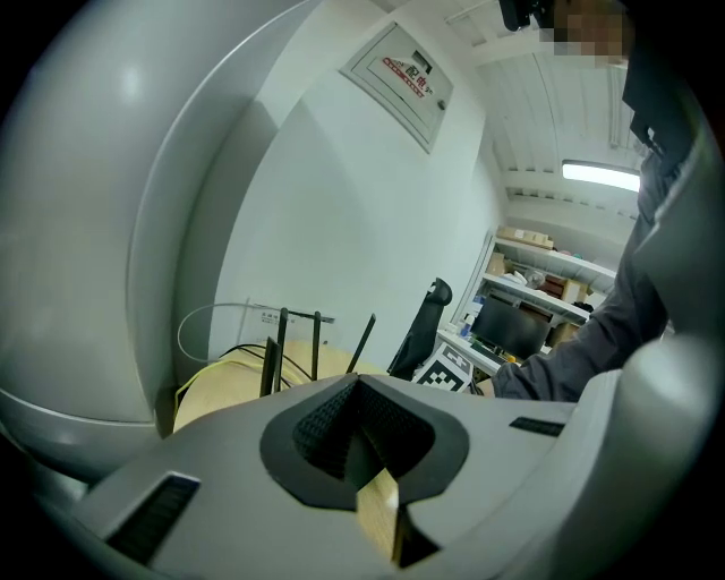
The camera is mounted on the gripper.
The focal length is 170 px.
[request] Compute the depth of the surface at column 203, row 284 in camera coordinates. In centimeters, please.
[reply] 42.1 centimeters
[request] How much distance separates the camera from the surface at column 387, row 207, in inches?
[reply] 23.9 inches
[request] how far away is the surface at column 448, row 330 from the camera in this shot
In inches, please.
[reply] 61.3 inches
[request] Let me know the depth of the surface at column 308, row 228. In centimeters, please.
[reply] 48.4 centimeters
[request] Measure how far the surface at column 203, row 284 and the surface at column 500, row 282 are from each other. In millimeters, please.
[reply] 2314 millimeters
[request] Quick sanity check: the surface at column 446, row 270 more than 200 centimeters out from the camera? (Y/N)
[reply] N
